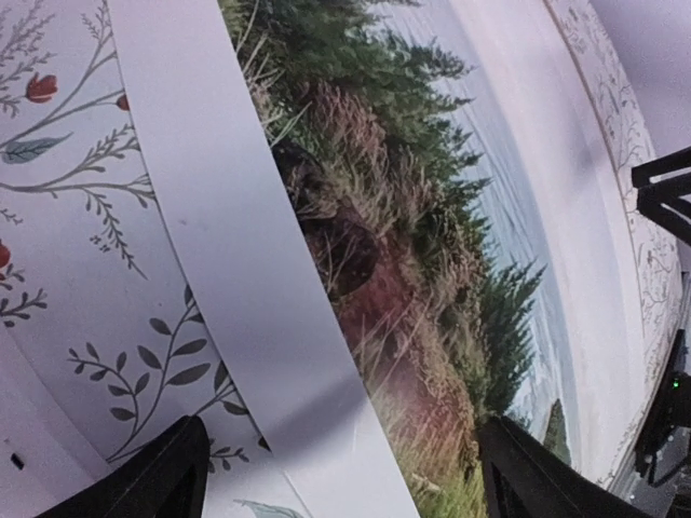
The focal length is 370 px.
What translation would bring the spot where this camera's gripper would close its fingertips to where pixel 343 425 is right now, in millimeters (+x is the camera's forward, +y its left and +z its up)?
(22, 0, -6)

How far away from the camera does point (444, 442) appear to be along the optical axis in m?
0.134

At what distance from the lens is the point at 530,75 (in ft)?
0.616

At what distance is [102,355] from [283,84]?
0.336ft

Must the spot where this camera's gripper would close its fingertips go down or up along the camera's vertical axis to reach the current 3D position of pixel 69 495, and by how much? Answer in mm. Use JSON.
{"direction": "down", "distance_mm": 22}

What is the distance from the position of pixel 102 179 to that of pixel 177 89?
0.036 metres

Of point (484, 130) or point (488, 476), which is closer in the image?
point (488, 476)

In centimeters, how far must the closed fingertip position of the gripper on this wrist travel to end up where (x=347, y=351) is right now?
3.2

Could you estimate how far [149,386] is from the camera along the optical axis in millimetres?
90

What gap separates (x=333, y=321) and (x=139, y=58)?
106mm

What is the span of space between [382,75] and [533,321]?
135 mm

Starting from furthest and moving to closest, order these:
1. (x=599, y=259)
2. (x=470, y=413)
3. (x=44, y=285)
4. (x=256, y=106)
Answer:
1. (x=599, y=259)
2. (x=470, y=413)
3. (x=256, y=106)
4. (x=44, y=285)

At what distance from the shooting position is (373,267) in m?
0.125

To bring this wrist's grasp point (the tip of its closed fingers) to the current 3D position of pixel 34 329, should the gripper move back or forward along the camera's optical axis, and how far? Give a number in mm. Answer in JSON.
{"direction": "back", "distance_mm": 18}

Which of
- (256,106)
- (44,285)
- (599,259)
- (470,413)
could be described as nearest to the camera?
(44,285)

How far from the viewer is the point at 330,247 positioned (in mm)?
118

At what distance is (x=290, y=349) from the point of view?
0.110 m

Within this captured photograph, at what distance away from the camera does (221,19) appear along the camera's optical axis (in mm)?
106

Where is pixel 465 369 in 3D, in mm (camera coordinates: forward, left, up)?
(142, -51, -48)

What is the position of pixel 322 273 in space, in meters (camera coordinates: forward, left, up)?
(0.116, 0.006, -0.006)

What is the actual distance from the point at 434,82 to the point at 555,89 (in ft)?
0.400

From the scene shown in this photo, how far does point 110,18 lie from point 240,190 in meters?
0.077

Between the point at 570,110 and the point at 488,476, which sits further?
the point at 570,110

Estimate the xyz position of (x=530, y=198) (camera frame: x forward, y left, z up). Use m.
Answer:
(0.171, -0.097, 0.029)

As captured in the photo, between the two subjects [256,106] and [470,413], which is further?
[470,413]

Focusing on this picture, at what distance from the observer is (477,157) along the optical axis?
0.154 meters

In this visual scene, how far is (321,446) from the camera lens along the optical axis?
0.112 metres
